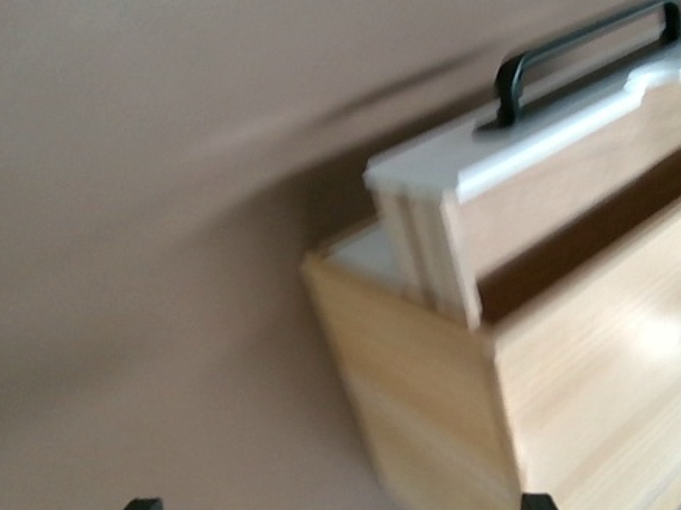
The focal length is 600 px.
- the handle forward separation from the gripper tips along the gripper's pointing direction: 181 mm
- Up/down (gripper camera) from the tool axis to the handle: Up
- the handle left-right offset relative to the gripper: Right by 80 mm
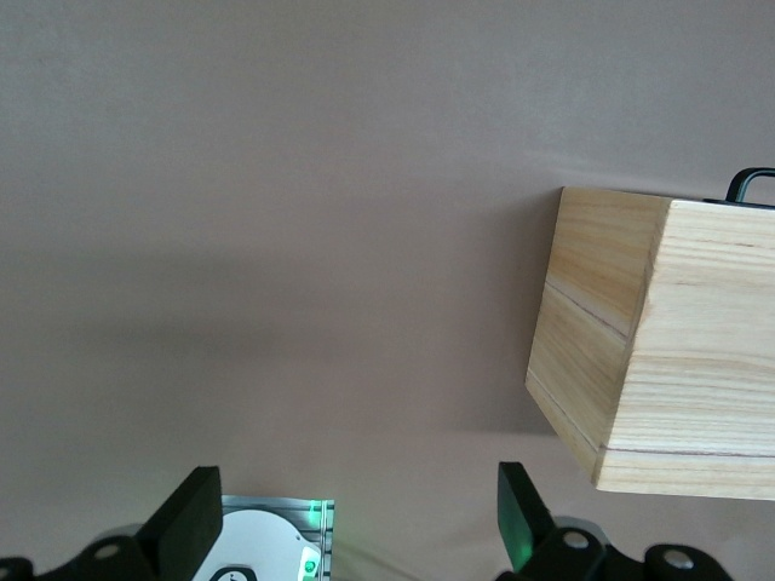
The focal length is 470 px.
- the handle forward separation from the gripper tips along the gripper's pointing direction: 236 mm
- Up/down (gripper camera) from the tool axis to the handle: Up
- the handle left-right offset relative to the gripper: Right by 302 mm
